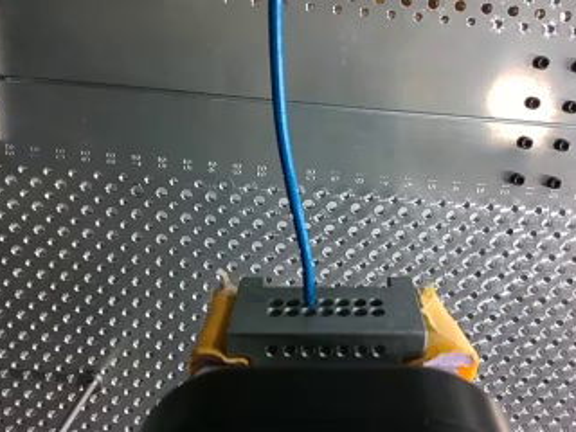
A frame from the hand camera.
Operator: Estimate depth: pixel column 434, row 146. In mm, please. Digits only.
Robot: 429
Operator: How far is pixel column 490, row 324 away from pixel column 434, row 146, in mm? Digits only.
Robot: 170
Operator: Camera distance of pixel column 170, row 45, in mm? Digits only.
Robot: 416
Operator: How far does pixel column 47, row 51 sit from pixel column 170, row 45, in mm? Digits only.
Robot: 92
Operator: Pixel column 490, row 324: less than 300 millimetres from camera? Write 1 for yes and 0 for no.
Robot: 0
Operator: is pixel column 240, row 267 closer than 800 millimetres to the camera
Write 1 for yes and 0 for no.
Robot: 1
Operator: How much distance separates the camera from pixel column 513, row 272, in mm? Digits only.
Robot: 456
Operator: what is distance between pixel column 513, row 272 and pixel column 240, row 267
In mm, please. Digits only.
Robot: 235
